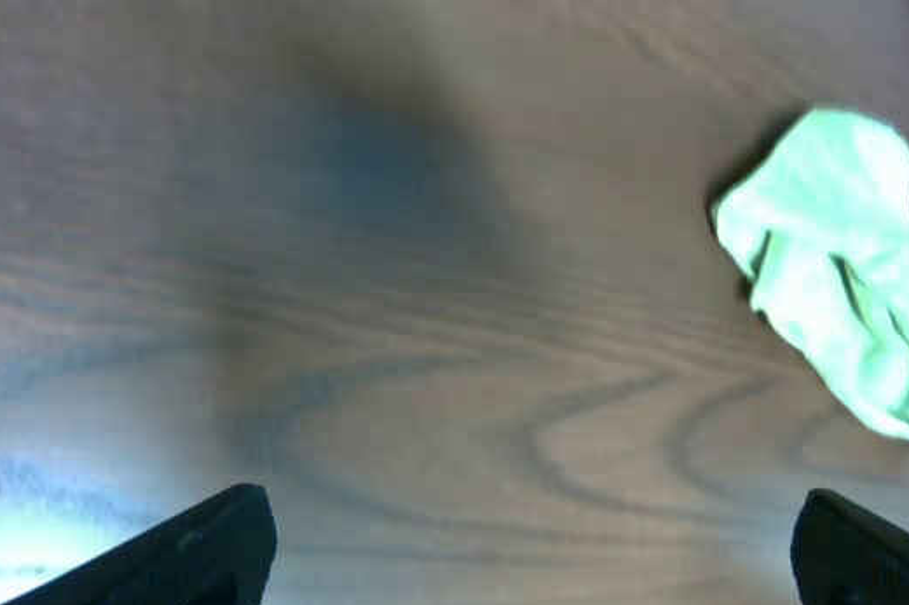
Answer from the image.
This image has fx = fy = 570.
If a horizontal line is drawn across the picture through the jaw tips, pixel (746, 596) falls below it.
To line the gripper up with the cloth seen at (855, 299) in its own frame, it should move 22.4 cm to the right and 8.8 cm down.
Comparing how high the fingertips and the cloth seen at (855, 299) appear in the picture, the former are lower.
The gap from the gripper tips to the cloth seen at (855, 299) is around 36.9 cm.
